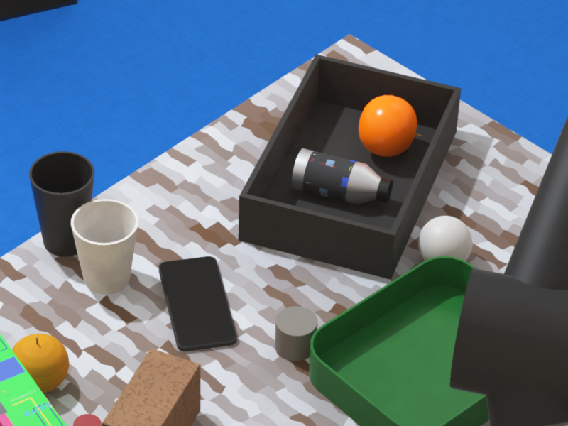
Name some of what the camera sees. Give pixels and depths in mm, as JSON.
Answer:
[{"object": "cylinder", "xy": [295, 332], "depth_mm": 2516}, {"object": "tray", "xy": [399, 352], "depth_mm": 2551}]

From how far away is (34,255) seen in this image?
104.76 inches

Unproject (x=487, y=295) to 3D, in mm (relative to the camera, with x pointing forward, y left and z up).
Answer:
(1796, -170, -69)

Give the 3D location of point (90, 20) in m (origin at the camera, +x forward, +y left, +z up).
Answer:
(4.540, 0.409, 0.407)

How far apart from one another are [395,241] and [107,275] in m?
0.350

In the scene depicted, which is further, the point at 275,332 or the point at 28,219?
the point at 28,219

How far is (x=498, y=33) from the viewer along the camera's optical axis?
454.5 cm

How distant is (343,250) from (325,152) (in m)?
0.215

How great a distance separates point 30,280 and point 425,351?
1.613ft

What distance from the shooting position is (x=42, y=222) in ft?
8.628

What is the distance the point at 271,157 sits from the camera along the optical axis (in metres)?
2.722

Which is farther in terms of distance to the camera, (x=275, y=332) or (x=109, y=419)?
(x=275, y=332)

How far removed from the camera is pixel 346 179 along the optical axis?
8.883ft

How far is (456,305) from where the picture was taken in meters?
2.612

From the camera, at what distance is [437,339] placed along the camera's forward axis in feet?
8.426

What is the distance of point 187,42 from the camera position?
4.492 meters

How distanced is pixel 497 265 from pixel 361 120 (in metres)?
0.268
